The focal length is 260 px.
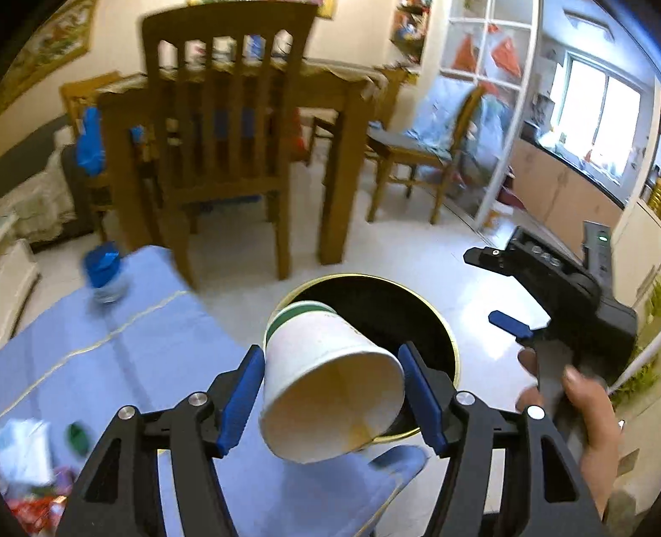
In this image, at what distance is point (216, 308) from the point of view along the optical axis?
832mm

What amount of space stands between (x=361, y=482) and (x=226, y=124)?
745mm

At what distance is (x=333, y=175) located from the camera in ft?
2.697

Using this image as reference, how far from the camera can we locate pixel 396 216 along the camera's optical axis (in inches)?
58.42

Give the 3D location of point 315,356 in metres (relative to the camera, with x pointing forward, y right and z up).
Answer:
(0.085, -0.005, -0.030)

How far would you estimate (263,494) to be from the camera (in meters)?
0.135

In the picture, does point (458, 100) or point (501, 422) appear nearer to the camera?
point (501, 422)

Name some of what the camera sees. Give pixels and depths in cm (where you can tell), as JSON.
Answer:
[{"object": "black trash bin", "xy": [450, 342], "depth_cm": 31.2}, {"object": "blue-capped bottle", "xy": [104, 271]}, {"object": "white paper cup", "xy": [328, 380]}, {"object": "blue cloth", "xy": [129, 355], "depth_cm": 20.4}]

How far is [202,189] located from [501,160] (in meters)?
1.570

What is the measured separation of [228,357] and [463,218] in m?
1.787

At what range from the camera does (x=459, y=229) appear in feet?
4.989

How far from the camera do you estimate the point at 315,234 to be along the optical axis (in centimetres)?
123.0

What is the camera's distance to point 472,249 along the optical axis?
20.1 cm

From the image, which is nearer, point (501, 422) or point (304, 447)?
point (501, 422)

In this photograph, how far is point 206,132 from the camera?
533mm

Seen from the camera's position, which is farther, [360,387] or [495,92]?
[495,92]

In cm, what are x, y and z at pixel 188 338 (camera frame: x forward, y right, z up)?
(23.6, -15.0, -7.2)

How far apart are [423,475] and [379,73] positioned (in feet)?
3.773
